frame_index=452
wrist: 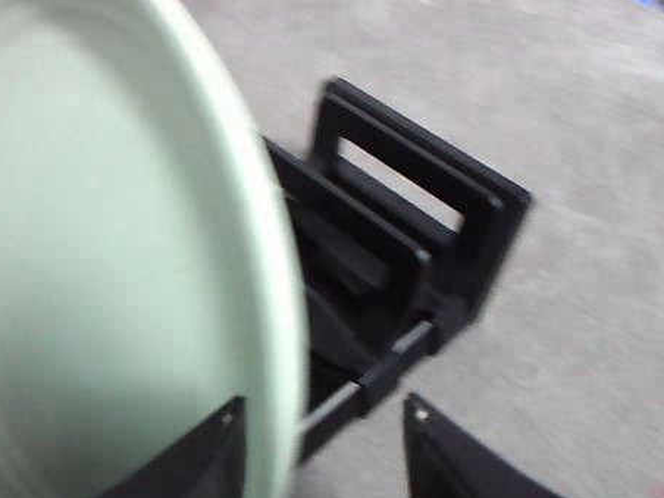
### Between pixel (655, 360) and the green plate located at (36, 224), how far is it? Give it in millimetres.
293

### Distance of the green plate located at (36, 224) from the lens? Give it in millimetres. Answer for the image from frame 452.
190

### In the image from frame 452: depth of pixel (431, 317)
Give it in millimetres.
305

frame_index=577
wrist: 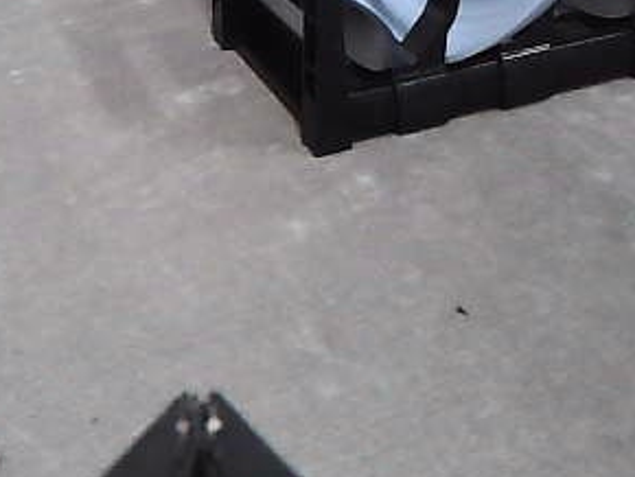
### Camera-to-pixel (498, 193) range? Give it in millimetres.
372

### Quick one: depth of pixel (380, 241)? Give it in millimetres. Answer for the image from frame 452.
274

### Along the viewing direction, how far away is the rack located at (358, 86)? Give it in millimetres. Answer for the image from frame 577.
390

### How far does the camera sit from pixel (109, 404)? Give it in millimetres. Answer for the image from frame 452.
176

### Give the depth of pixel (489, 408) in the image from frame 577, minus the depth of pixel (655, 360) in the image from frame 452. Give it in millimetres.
-51

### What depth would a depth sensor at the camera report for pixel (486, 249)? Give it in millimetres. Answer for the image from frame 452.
301

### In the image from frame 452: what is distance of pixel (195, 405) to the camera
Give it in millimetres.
161

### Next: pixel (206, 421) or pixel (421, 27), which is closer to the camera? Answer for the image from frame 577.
pixel (206, 421)

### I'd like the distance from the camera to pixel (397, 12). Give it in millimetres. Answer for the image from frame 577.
449

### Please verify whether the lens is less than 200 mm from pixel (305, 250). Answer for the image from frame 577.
No.

